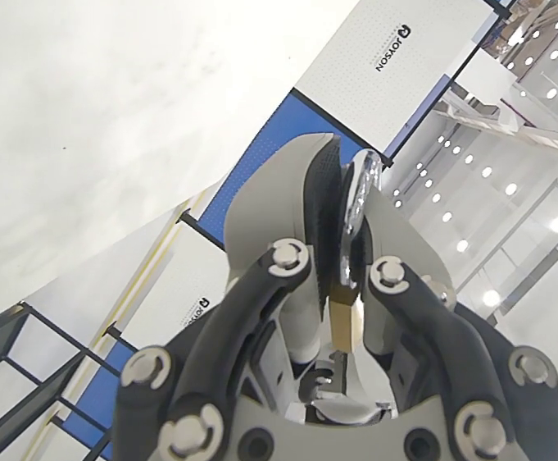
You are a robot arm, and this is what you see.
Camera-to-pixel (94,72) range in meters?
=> 0.21
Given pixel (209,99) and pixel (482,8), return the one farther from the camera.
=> pixel (482,8)
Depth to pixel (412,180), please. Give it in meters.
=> 11.62
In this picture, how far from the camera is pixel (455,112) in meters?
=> 10.31
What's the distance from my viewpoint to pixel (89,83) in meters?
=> 0.22
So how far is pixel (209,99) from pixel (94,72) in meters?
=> 0.17
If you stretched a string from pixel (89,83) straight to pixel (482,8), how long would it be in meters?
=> 3.02
